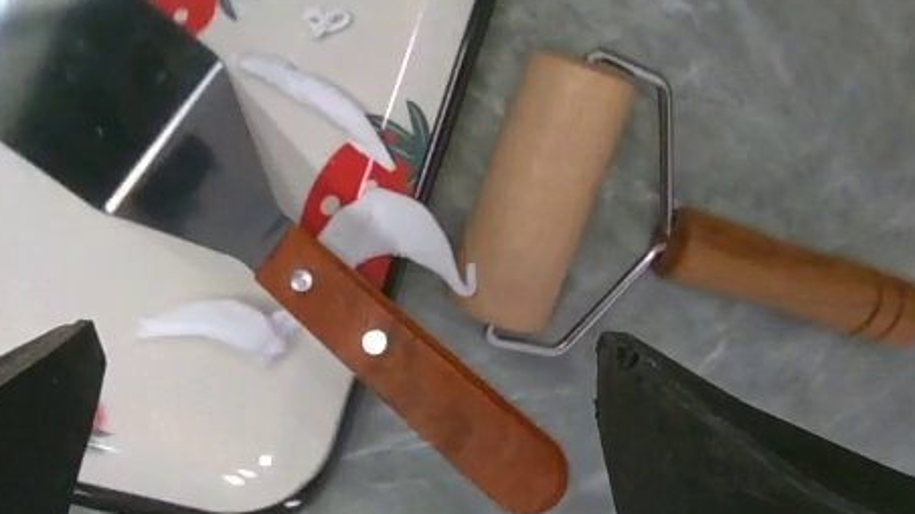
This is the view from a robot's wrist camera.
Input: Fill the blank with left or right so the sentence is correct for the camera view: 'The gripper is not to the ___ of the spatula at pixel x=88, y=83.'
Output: Left
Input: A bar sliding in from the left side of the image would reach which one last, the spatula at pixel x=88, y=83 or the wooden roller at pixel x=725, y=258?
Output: The wooden roller
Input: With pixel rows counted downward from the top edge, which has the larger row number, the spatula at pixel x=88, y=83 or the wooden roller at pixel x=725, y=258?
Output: The wooden roller
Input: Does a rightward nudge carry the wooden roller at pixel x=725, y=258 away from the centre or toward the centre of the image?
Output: Away from the centre
